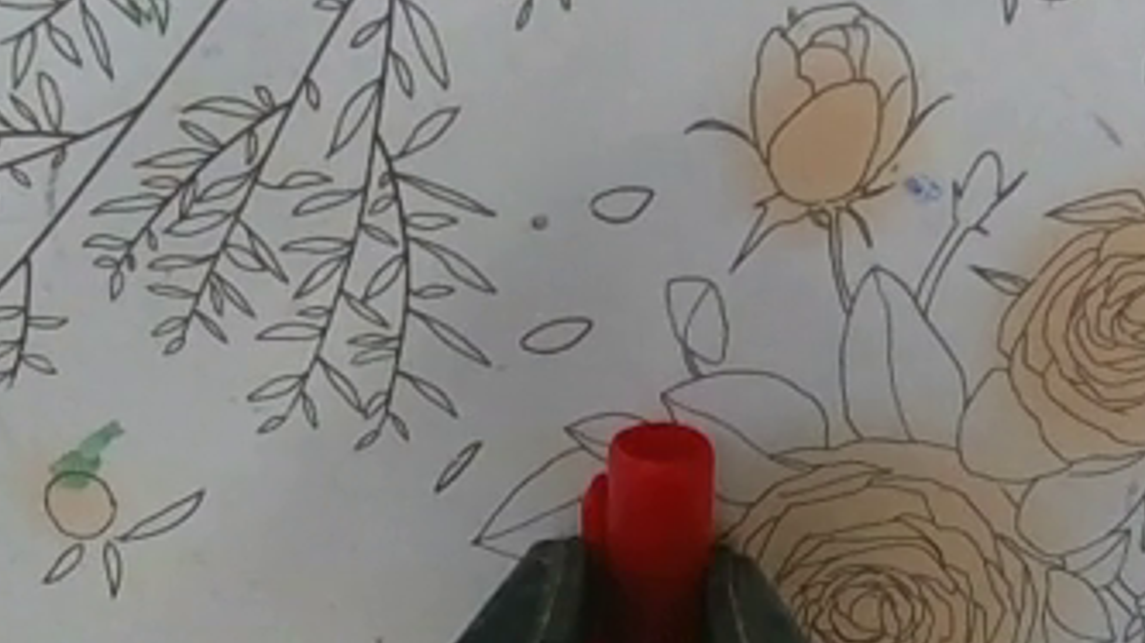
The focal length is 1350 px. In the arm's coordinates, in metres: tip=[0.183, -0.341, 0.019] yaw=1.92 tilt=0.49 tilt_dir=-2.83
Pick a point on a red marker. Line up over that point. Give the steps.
Red marker: at (655, 500)
Spot straight below the gripper: (648, 581)
Gap right in the image ≈ 0.001 m
Gap up in the image ≈ 0.014 m
Image right, in the arm's axes = (cos(yaw), sin(yaw)) = (cos(1.92), sin(1.92)) = (-0.342, 0.940)
Image up, in the arm's axes = (-sin(yaw), cos(yaw)) = (-0.940, -0.342)
Move = gap right × image right + gap up × image up = 0.001 × (-0.342, 0.940) + 0.014 × (-0.940, -0.342) = (-0.014, -0.004) m
Target = tip + move = (0.183, -0.341) + (-0.014, -0.004) = (0.169, -0.345) m
Distance to move = √((-0.014)² + (-0.004)²) = 0.015 m
Lined up before moving (within 0.02 m)? 0.015 < 0.02, so yes
